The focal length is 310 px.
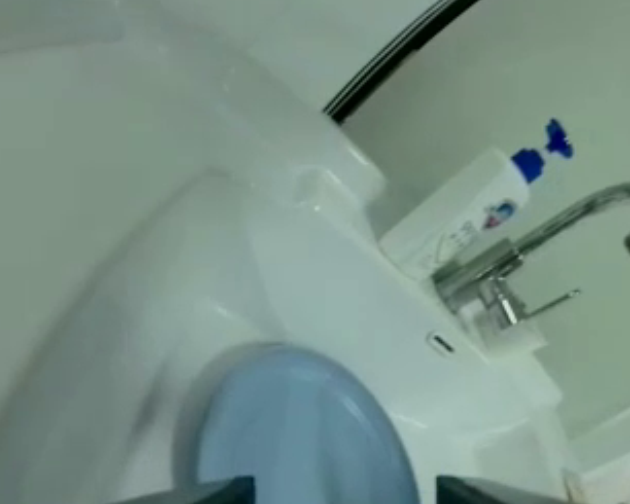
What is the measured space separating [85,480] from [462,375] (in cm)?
40.6

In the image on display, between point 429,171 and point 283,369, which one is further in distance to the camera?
point 429,171

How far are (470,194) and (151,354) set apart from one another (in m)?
0.290

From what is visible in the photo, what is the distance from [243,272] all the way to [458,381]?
306mm

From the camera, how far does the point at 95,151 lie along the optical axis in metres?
0.170

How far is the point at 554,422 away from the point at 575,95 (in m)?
0.639

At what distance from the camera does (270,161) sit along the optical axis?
0.294 m

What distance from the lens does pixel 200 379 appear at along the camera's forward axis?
0.766 feet

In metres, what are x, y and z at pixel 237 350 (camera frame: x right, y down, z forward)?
(-0.071, 0.087, 0.269)

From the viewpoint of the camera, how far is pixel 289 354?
0.288 metres

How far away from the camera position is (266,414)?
24.1cm

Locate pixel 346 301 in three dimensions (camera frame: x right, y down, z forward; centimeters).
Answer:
(3.0, 4.7, 29.6)

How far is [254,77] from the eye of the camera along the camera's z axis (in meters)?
0.292

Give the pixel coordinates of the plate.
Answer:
(320, 492)

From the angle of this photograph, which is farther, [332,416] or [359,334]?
[359,334]

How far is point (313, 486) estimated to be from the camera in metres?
0.219

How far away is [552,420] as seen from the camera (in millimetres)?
473

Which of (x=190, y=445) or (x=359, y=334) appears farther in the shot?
(x=359, y=334)
